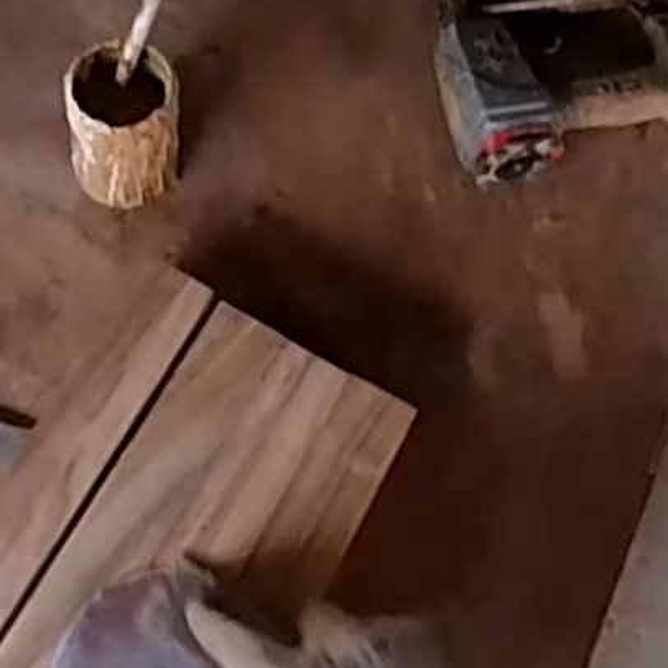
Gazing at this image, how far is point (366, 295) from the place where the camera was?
66.2 cm

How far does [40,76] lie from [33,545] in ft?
1.03

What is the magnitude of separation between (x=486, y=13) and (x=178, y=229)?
26.4cm

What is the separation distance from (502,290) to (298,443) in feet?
0.59

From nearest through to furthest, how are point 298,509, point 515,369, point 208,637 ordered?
point 208,637, point 298,509, point 515,369

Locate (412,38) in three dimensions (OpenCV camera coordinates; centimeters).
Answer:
(5.5, -20.8, 73.8)

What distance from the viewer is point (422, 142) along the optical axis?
71.3cm

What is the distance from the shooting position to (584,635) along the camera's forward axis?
608 millimetres

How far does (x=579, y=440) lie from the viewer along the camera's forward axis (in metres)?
0.65

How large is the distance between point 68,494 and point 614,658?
3.202 feet

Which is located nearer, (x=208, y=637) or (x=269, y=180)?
(x=208, y=637)

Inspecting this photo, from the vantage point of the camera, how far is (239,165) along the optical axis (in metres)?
0.69

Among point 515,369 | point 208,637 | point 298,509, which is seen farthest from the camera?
point 515,369

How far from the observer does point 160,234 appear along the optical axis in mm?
661

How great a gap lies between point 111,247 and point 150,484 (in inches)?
6.62

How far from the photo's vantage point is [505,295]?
26.81 inches

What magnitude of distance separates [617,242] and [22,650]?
0.44 meters

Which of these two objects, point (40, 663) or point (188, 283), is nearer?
point (40, 663)

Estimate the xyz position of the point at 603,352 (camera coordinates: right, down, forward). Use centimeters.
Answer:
(16.6, 1.1, 67.3)

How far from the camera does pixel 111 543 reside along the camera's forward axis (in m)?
0.56

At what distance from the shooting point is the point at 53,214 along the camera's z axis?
2.162ft

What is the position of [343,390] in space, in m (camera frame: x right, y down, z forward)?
(0.005, 0.031, 0.602)

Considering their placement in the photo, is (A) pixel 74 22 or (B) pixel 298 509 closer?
(B) pixel 298 509
